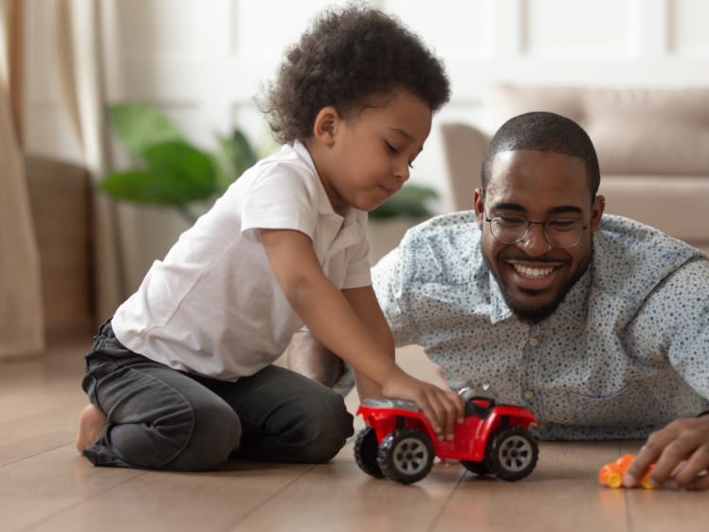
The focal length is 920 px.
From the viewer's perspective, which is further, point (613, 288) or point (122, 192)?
point (122, 192)

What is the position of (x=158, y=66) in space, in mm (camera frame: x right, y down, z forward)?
(-1010, -1029, 4802)

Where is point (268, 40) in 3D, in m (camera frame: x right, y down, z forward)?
(-0.44, -1.16, 4.77)

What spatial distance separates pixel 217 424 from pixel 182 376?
14cm

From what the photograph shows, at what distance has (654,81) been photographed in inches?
177

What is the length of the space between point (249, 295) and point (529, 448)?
50 centimetres

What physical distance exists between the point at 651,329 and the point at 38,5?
3.70 m

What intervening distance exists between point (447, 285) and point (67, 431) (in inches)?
31.3

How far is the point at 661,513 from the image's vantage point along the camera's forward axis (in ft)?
3.69

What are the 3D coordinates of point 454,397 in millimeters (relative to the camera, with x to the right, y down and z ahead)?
(140, 185, 1289)

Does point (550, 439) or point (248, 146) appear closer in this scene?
point (550, 439)

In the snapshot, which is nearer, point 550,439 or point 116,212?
point 550,439

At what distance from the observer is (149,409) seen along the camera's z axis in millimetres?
1446

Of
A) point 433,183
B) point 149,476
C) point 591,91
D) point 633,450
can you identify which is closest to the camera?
point 149,476

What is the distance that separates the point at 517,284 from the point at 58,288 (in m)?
3.14

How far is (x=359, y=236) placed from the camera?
1.56 metres

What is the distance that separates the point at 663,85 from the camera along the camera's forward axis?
14.7 ft

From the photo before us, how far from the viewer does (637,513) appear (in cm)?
113

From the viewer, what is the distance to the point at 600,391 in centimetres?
164

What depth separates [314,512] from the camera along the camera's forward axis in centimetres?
115

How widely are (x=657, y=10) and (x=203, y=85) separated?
2314 mm

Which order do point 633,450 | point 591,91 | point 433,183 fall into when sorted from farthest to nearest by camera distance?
1. point 433,183
2. point 591,91
3. point 633,450

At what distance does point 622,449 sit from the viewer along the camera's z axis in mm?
1634
